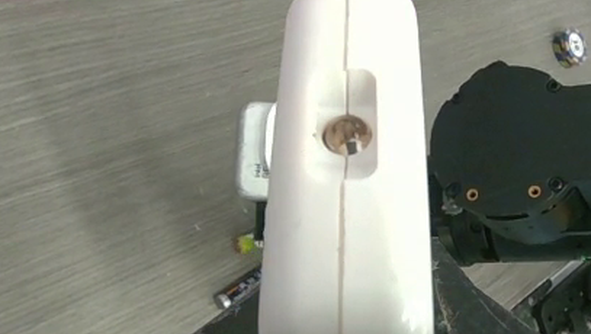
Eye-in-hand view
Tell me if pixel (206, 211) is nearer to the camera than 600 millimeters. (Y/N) Y
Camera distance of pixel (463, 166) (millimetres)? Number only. 217
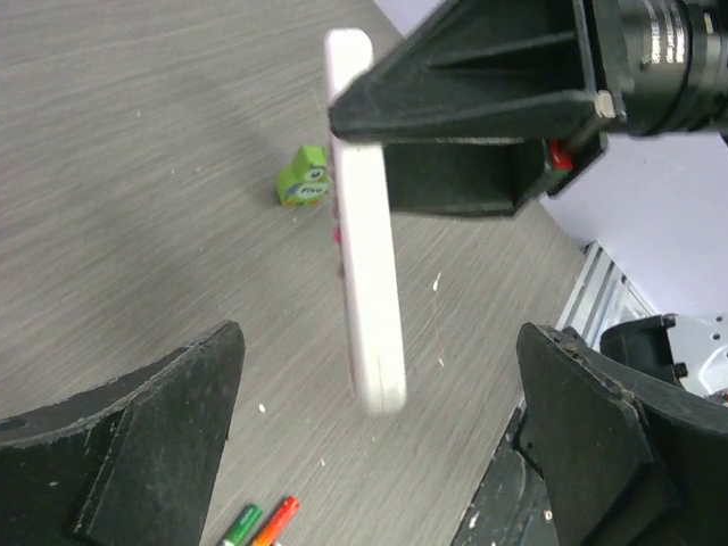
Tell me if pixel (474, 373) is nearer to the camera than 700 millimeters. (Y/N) Y
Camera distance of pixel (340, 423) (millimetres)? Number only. 393
